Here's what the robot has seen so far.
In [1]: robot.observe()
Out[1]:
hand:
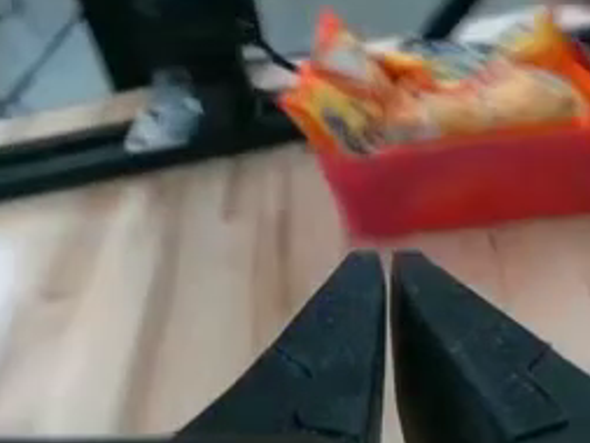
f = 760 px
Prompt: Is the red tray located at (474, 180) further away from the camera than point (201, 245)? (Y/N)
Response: N

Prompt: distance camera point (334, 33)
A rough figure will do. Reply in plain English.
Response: From where the picture was taken, point (334, 33) is about 51 centimeters away.

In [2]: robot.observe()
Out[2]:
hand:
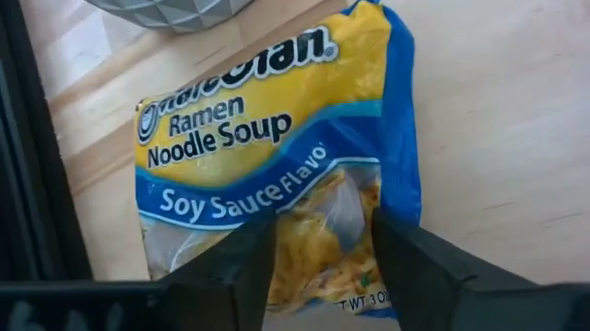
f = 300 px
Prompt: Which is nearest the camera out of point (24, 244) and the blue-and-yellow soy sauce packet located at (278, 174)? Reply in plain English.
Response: In the depth comparison of point (24, 244) and the blue-and-yellow soy sauce packet located at (278, 174), the closer one is the blue-and-yellow soy sauce packet located at (278, 174).

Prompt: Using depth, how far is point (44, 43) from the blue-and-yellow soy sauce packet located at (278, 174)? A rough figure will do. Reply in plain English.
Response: The estimated distance from the blue-and-yellow soy sauce packet located at (278, 174) to point (44, 43) is 21 centimeters.

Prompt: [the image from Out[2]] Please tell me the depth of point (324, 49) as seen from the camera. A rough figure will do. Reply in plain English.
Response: Point (324, 49) lies at roughly 9 centimeters from the camera.

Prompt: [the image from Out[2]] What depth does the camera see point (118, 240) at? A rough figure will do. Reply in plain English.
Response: Seen from the camera, point (118, 240) lies at a depth of 18 centimeters.

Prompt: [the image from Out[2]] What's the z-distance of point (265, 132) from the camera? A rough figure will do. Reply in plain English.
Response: The camera sees point (265, 132) at a depth of 10 centimeters.

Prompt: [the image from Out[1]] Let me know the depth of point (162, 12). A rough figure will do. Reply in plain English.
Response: Point (162, 12) lies at roughly 56 centimeters from the camera.

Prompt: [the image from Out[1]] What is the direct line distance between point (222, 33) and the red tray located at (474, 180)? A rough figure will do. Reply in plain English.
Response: The straight-line distance between point (222, 33) and the red tray located at (474, 180) is 24 centimeters.

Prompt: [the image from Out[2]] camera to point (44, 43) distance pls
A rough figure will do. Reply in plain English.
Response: From the lens, point (44, 43) is about 20 centimeters away.

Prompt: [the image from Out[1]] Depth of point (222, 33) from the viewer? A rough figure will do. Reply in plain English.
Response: Relative to the camera, point (222, 33) sits at a depth of 57 centimeters.

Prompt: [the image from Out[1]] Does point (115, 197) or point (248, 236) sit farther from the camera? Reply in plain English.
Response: Comparing how far point (115, 197) and point (248, 236) are from the camera, the farther is point (115, 197).

